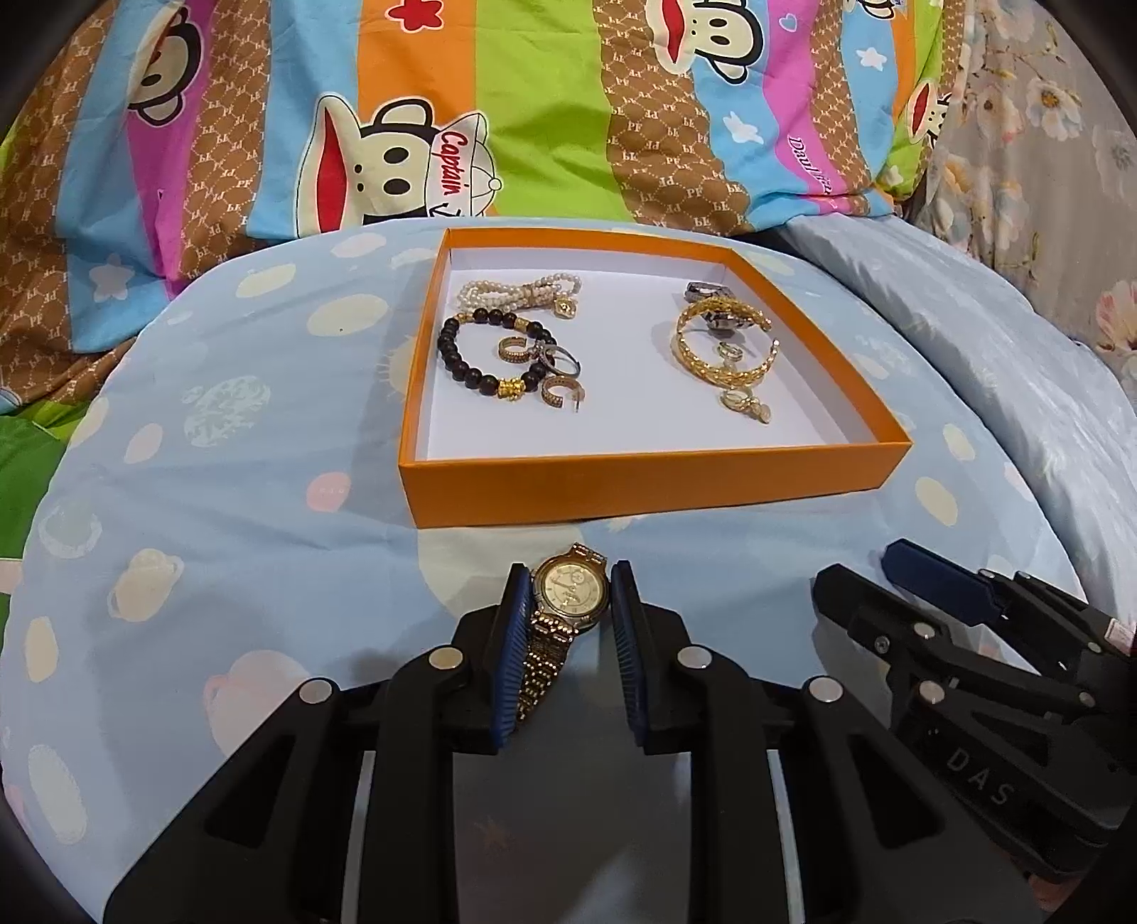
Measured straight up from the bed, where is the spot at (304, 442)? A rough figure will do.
Its height is 0 inches.
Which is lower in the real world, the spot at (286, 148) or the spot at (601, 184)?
It's the spot at (601, 184).
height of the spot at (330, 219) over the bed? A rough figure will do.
It's 0 inches up.
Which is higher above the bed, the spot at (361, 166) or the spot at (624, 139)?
It's the spot at (624, 139).
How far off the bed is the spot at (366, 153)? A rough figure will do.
Its height is 3 inches.
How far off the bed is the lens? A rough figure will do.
It's 5 inches up.
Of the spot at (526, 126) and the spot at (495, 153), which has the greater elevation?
The spot at (526, 126) is higher.
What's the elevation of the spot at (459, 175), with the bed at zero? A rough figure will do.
Its height is 1 inch.
